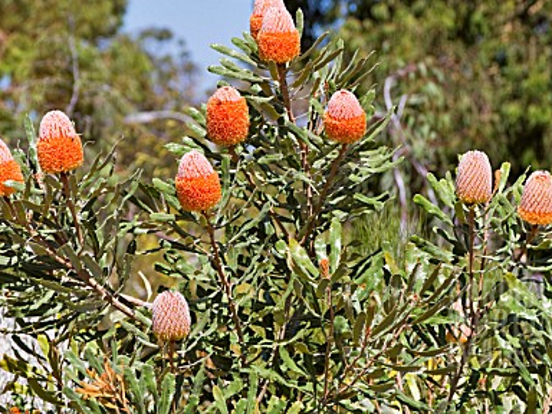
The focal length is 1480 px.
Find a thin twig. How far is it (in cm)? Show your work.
Position in the image: (226, 286)
Edges: (204, 212), (243, 365)
Apparent size = √((243 − 204)² + (365 − 212)²) = 158 px
Physical size ≈ 25.0 cm
Depth = focal length × physical size / apparent size = 1480 × 25.0 / 158 = 234.2 cm
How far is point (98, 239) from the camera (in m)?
2.40
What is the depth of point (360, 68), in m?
2.45
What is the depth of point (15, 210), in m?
2.28
